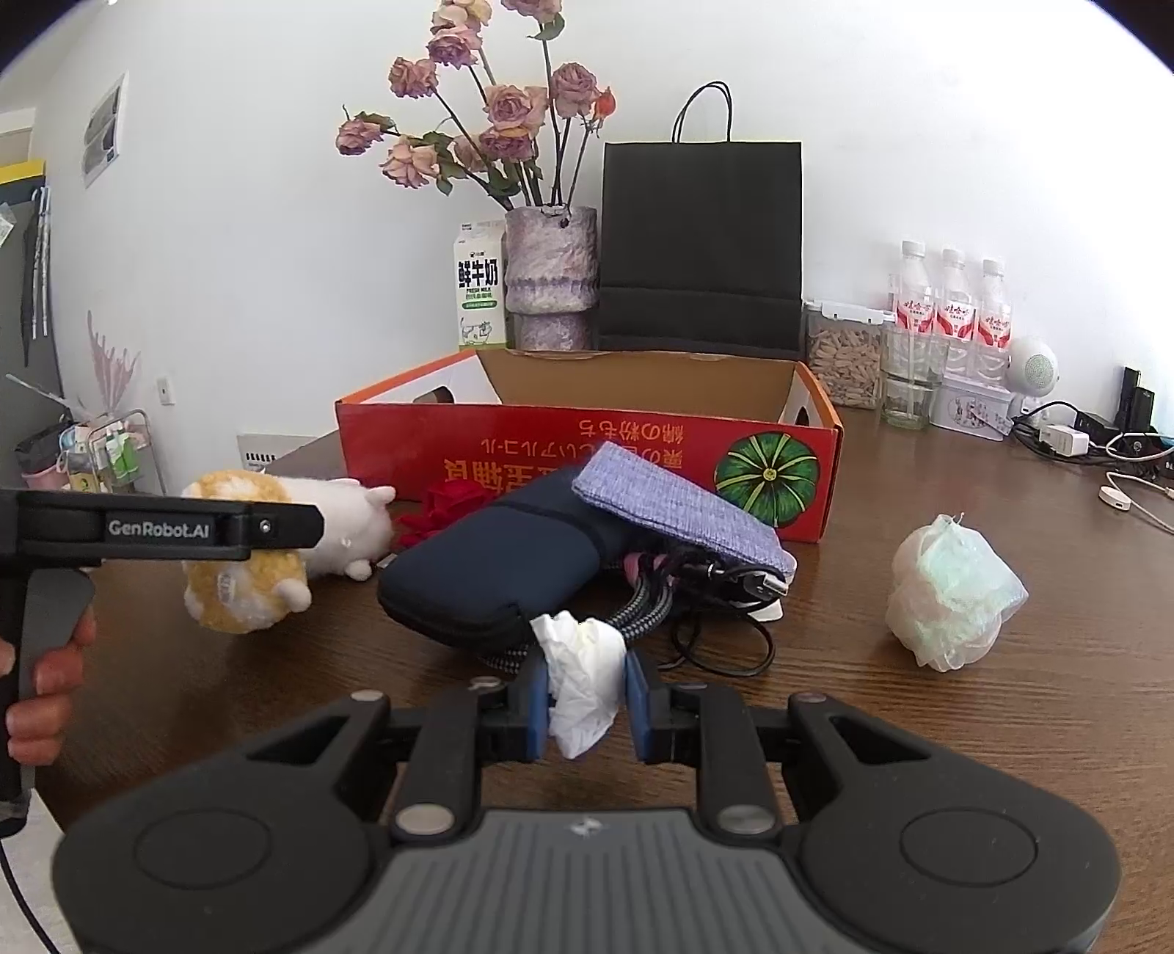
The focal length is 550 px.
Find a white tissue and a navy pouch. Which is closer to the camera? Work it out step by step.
White tissue: at (585, 654), depth ≈ 13.5 cm
Navy pouch: at (470, 588), depth ≈ 19.5 cm
Comparison: 13.5 < 19.5
Answer: white tissue
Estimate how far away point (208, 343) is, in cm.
110.0
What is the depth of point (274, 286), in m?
0.960
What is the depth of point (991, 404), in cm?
51.8
